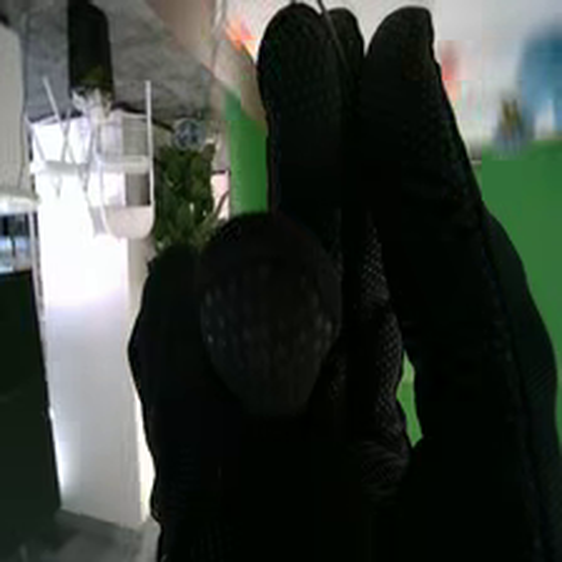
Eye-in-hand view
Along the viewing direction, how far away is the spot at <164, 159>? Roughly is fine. 274 cm
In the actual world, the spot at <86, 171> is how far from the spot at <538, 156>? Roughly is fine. 298 cm
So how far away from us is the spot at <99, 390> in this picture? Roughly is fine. 263 cm
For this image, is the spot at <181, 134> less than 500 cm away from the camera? yes
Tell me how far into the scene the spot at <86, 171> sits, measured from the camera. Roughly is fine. 239 cm
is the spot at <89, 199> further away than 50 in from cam yes
